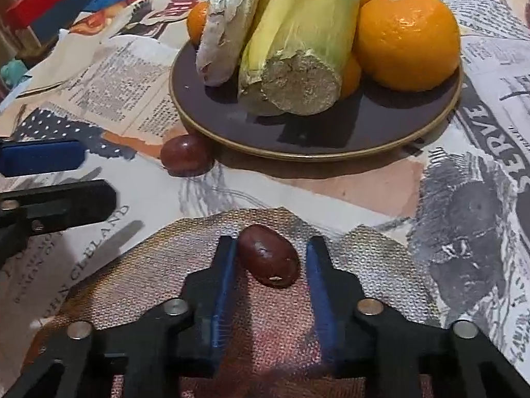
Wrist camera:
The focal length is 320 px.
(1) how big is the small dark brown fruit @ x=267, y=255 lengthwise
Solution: 0.028 m
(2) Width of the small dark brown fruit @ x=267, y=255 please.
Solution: 0.019 m
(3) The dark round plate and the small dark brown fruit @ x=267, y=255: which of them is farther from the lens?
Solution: the dark round plate
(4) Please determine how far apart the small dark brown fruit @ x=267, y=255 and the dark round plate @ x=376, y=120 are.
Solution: 0.095 m
